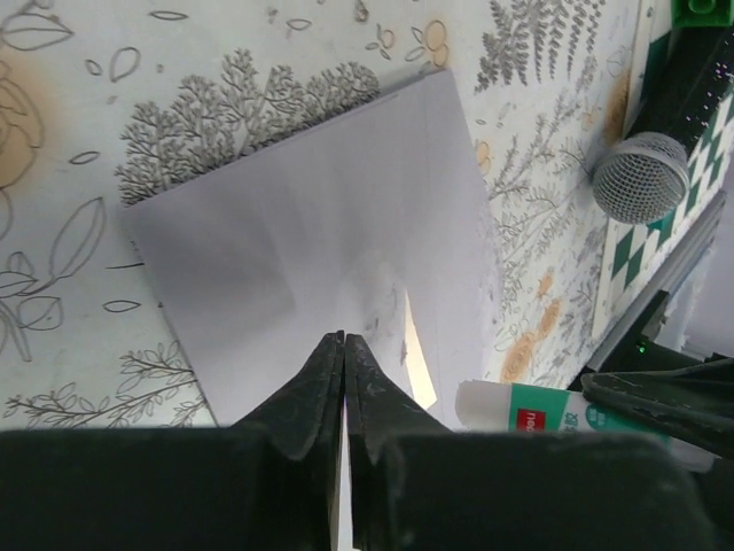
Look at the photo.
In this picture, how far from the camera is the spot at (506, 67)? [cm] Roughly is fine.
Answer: 21 cm
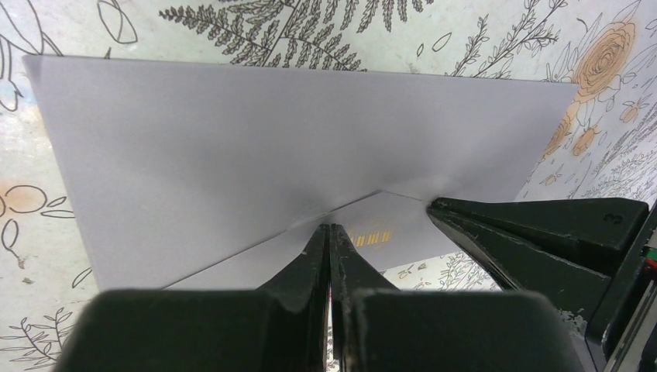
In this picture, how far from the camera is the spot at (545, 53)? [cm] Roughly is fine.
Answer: 15 cm
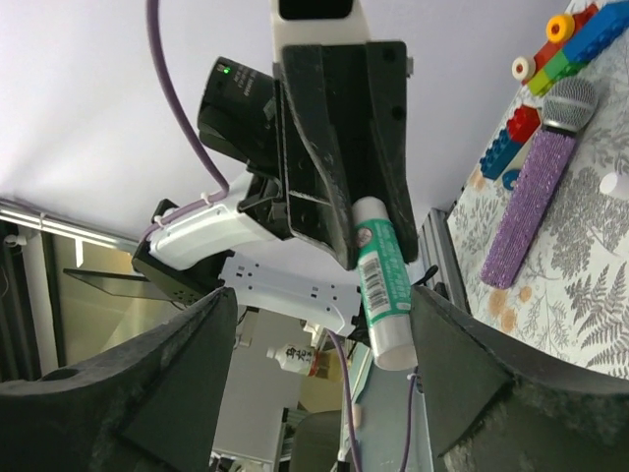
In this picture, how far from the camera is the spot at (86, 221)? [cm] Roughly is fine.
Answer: 98 cm
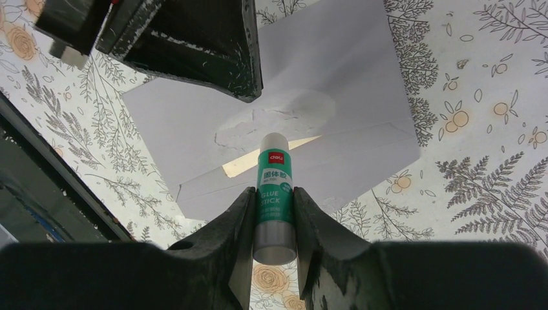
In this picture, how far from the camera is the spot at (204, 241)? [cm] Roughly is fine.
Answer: 8 cm
